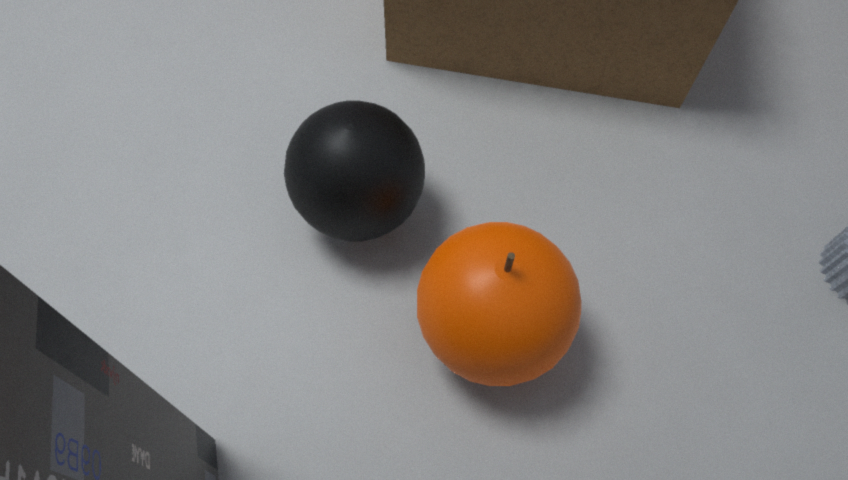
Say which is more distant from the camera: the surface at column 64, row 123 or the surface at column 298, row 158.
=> the surface at column 64, row 123
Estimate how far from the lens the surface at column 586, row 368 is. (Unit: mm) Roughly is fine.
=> 266 mm
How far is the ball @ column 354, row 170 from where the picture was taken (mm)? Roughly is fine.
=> 246 mm
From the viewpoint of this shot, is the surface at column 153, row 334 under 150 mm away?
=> no
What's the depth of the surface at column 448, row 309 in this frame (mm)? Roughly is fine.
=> 224 mm
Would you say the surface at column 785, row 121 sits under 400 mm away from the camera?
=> yes
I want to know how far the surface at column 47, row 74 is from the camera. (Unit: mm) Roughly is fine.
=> 339 mm
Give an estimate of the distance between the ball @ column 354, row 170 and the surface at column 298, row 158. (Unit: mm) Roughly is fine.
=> 25 mm
